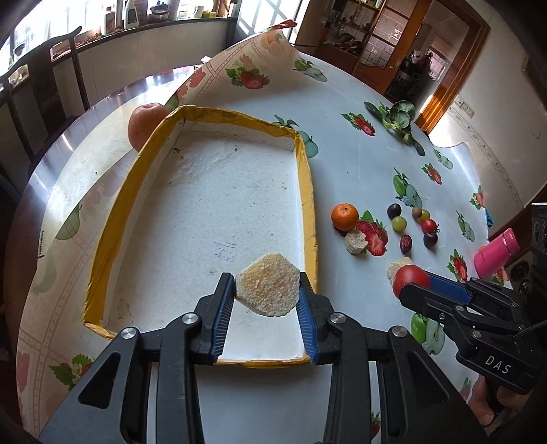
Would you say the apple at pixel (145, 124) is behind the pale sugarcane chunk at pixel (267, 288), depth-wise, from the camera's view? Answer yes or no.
yes

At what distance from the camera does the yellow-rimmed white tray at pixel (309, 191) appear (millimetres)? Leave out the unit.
239

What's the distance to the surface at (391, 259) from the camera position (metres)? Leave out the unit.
0.255

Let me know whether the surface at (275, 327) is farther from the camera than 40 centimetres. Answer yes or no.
no

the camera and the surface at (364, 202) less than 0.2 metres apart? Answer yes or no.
no

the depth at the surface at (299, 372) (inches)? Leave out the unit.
6.3

